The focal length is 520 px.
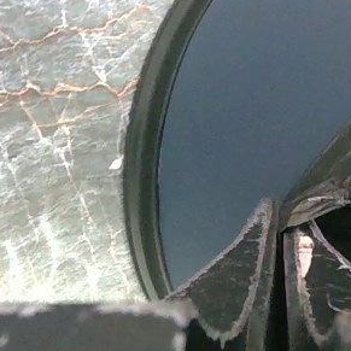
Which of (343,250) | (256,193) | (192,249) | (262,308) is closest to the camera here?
(262,308)

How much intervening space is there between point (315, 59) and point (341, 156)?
39mm

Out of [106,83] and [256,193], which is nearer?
[256,193]

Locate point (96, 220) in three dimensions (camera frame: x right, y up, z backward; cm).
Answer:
(-2.7, -1.6, -20.1)

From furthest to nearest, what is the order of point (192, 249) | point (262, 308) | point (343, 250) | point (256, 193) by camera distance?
point (192, 249)
point (256, 193)
point (343, 250)
point (262, 308)

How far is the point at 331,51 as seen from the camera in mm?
147

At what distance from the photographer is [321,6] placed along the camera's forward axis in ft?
0.515

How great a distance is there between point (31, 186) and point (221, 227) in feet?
0.205

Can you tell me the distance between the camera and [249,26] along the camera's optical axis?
0.175 metres

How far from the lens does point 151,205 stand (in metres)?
0.195

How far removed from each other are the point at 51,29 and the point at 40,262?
0.253 feet

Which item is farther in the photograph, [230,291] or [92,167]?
[92,167]

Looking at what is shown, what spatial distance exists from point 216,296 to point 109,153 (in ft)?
0.403

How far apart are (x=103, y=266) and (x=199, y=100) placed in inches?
2.90

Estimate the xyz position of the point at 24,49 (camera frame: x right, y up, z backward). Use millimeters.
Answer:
(-45, 39, -170)

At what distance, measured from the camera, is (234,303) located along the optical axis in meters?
0.077

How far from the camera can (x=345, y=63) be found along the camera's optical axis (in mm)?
142

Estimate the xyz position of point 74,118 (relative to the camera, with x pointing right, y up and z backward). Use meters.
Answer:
(-0.033, 0.019, -0.186)

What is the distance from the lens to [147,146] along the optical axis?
19.2 centimetres

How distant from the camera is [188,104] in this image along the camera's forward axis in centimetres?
18.2

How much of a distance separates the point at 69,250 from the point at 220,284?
0.118m

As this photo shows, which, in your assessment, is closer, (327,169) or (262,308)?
(262,308)

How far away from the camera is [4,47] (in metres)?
0.166
